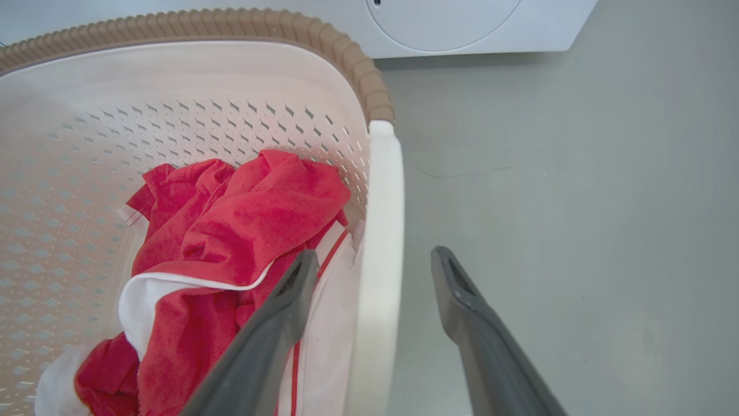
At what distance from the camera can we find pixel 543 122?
0.265 metres

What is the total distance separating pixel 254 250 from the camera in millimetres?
128

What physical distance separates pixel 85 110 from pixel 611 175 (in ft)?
1.350

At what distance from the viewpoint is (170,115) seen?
19.2 centimetres

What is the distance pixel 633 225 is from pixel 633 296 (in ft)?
0.191

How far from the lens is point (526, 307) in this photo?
21.5 cm

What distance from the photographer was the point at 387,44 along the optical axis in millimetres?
279

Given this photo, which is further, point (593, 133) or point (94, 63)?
point (593, 133)

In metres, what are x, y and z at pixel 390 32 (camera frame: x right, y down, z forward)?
(0.019, -0.191, 0.268)

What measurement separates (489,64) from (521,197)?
15.9 centimetres

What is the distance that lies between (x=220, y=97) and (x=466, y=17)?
0.223 metres

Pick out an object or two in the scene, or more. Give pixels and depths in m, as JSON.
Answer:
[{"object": "white washing machine", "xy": [461, 23], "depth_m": 0.255}]

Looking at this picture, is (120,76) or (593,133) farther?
(593,133)

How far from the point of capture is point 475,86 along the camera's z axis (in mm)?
292

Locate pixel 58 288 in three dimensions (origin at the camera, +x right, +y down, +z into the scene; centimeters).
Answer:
(-23.4, 4.3, 19.9)

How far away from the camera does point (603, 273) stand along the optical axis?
21.3cm

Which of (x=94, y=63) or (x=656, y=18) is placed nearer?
(x=94, y=63)

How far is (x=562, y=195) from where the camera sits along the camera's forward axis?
0.785 ft
